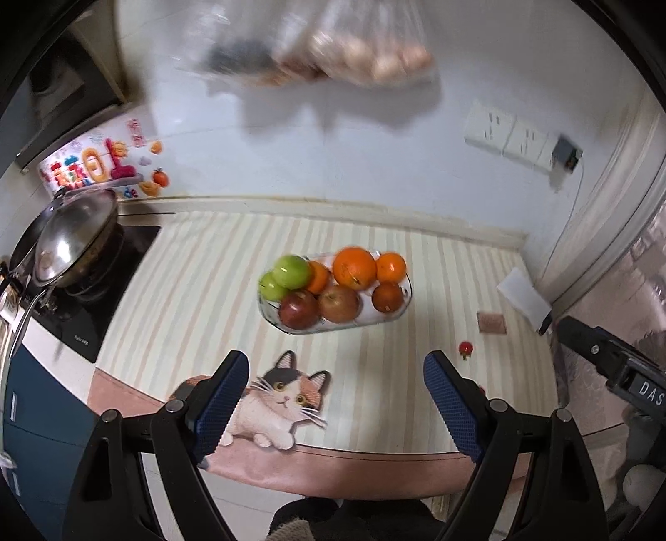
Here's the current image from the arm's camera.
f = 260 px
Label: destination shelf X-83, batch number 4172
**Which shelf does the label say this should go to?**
Shelf X-83

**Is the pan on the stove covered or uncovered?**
The pan on the stove looks covered with a shiny metal lid.

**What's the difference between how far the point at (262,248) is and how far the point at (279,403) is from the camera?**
Looks like 17.8 centimetres.

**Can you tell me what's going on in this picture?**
A robot gripper is held over a kitchen counter with a striped cover, where a dish of fruit sits near a cat picture and a stove stands to the left.

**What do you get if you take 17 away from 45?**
28

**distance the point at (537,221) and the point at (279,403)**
Close to 71.9 centimetres.

